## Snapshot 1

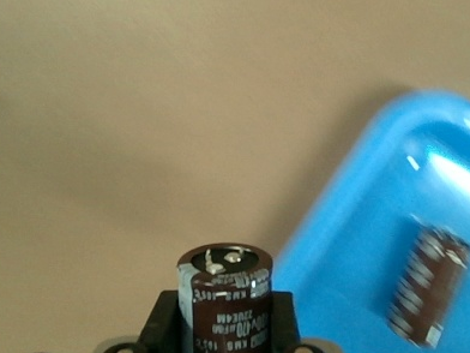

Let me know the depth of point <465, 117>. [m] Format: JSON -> {"estimate_m": 0.235}
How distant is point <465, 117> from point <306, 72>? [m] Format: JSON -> {"estimate_m": 0.091}
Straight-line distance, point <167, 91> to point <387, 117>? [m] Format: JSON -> {"estimate_m": 0.130}
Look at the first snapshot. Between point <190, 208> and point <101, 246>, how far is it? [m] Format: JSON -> {"estimate_m": 0.064}
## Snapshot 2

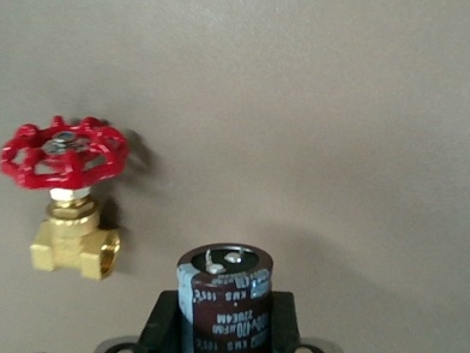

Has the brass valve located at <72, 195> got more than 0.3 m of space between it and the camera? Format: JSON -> {"estimate": false}
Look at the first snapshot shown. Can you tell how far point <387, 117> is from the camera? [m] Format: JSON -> {"estimate_m": 0.240}
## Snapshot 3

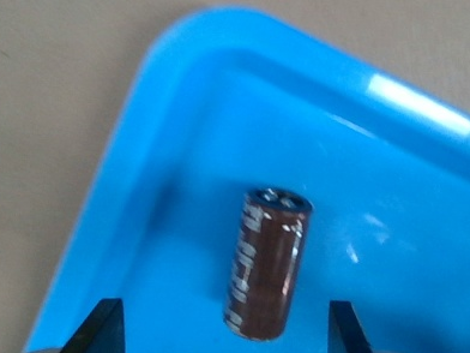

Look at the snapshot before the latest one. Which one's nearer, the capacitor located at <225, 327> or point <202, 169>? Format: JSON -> {"estimate": "capacitor located at <225, 327>"}
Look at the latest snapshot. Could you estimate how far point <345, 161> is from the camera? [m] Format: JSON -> {"estimate_m": 0.211}
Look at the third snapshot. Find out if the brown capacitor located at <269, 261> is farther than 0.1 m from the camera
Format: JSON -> {"estimate": true}
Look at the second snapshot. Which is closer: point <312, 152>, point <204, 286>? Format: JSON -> {"estimate": "point <204, 286>"}
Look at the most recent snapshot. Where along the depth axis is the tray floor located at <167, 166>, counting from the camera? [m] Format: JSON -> {"estimate_m": 0.208}
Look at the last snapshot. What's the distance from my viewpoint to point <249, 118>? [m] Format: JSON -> {"estimate_m": 0.207}
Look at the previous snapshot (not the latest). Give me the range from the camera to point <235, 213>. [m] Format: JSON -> {"estimate_m": 0.226}
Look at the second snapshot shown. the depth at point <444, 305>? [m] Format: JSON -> {"estimate_m": 0.221}
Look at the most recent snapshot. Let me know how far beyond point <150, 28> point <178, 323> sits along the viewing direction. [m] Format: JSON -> {"estimate_m": 0.035}
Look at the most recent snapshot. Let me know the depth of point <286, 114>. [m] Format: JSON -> {"estimate_m": 0.206}
